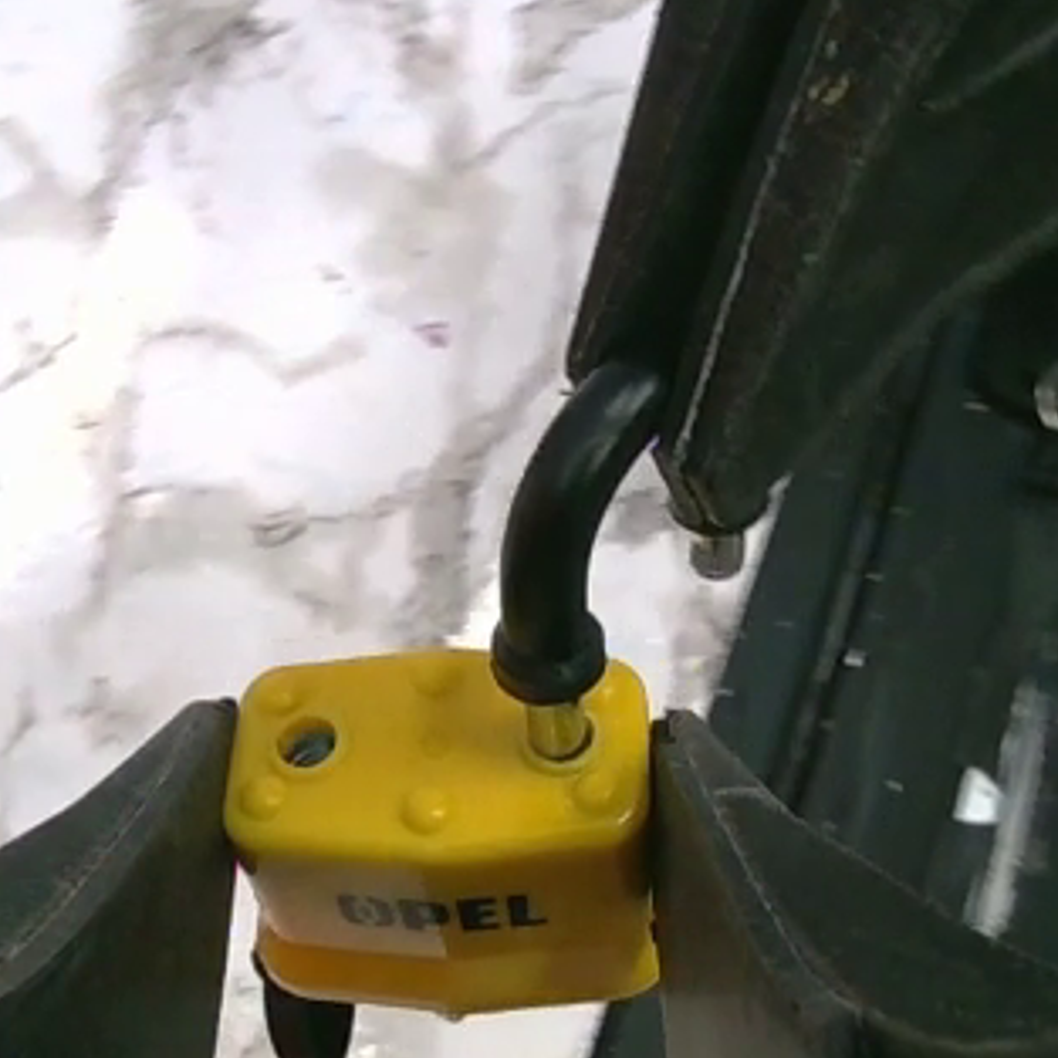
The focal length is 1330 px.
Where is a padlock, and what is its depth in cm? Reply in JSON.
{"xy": [441, 870], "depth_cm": 13.1}
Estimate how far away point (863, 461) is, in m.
0.393
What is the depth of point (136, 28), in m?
0.343
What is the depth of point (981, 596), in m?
0.394
